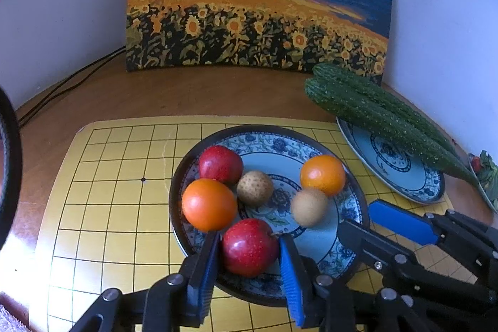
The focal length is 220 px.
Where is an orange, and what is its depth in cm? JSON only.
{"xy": [207, 203], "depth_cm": 12.0}
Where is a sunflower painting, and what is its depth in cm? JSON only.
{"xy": [294, 4], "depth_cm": 26.0}
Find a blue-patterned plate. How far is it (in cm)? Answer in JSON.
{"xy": [275, 150], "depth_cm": 19.1}
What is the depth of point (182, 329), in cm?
10.2
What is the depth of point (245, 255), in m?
0.103
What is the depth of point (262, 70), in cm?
31.5
